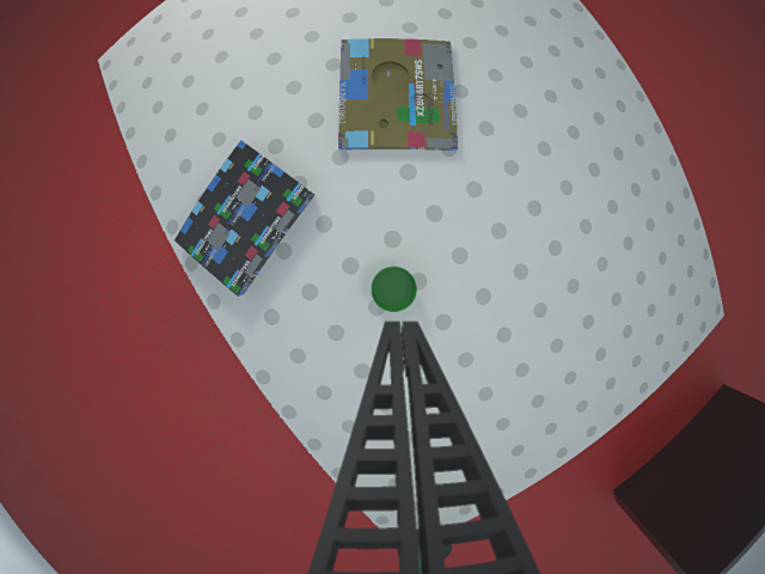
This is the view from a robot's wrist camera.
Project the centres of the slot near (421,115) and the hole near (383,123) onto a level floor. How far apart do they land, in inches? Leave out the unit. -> 1.8
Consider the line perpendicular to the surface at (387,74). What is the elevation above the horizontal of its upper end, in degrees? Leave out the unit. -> 90
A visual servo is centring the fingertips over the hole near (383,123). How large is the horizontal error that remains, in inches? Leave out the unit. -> 6.8
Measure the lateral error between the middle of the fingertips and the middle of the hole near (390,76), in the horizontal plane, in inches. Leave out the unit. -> 9.4
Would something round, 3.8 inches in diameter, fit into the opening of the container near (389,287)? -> No.
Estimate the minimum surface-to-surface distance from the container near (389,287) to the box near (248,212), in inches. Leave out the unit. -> 4.5
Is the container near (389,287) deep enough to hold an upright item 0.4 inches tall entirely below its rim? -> Yes.
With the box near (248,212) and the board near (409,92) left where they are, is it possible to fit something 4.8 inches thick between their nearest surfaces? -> No.
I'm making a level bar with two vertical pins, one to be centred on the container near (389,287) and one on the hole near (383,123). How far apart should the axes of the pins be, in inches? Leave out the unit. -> 7.7
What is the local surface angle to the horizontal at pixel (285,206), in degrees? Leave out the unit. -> 0
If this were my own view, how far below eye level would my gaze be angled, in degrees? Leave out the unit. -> 83
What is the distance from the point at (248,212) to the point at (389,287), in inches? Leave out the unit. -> 7.4
